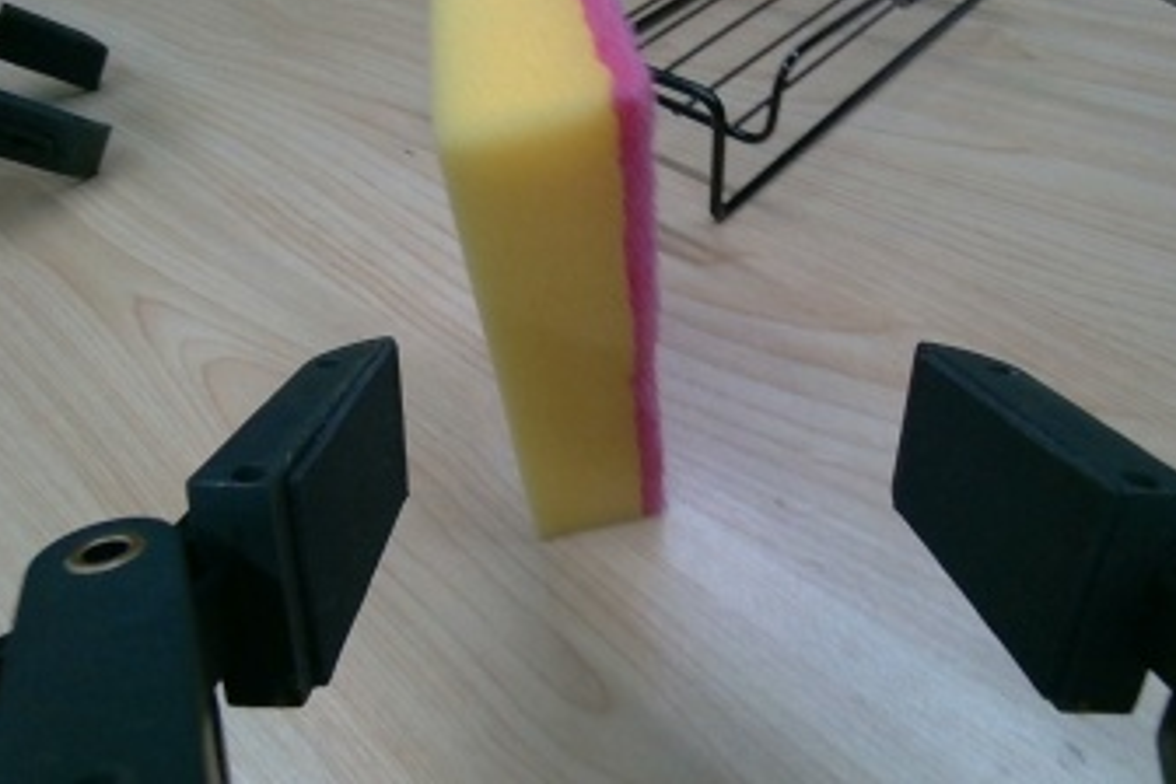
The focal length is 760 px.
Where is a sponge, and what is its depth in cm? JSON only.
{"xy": [544, 110], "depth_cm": 9.9}
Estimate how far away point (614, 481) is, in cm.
16.5
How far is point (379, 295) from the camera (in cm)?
23.9
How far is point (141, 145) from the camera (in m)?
0.314
